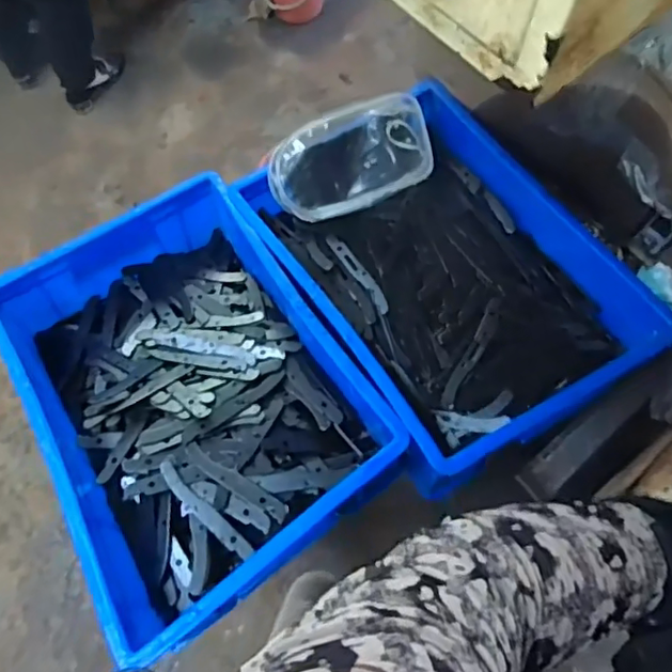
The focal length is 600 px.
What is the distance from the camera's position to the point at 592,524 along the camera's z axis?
360 millimetres

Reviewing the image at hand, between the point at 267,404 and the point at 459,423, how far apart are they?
0.670 feet

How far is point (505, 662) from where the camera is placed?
0.884ft

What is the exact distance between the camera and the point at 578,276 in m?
0.691

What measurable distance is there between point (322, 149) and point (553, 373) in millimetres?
355

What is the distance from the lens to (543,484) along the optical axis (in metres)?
0.650

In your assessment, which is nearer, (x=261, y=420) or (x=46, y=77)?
(x=261, y=420)

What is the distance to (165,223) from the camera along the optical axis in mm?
725

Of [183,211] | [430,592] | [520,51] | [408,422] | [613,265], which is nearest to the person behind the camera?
[430,592]

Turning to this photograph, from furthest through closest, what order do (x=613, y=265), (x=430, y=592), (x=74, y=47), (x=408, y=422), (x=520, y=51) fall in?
(x=74, y=47) > (x=613, y=265) > (x=408, y=422) > (x=520, y=51) > (x=430, y=592)

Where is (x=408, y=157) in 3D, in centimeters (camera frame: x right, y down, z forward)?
(8.9, -22.3, 71.4)

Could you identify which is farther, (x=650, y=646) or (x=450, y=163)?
(x=450, y=163)

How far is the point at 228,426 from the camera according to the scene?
639 mm

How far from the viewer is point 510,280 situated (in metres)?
0.698

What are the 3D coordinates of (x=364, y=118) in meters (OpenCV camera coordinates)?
(0.034, -0.260, 0.674)

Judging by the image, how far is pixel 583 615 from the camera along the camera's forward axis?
33.1 cm

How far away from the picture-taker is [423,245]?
0.722 metres

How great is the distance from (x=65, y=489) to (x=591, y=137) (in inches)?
24.25

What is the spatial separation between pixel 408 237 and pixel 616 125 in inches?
10.21

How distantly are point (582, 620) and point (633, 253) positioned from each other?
0.506m

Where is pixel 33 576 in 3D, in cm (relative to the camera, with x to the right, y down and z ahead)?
(-59.0, 45.3, 124.1)

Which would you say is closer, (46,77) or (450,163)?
(450,163)

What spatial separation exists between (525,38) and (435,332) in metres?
0.392
